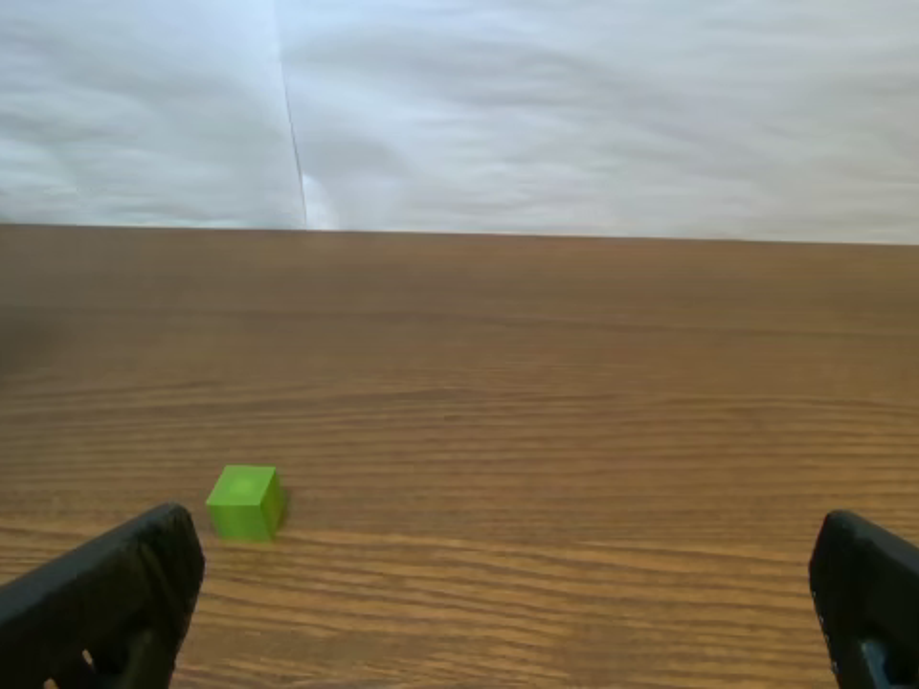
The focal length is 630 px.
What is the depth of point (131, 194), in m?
0.639
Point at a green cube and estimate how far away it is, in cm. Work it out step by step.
Pixel: (247, 496)
Opposite edges: (207, 503), (284, 503)
Apparent span = 284 - 207 = 77 px
Physical span ~ 3.6 cm
Distance = focal length * physical span / apparent span = 630 * 3.6 / 77 = 29.5 cm
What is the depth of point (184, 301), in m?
0.520
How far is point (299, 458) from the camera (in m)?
0.364
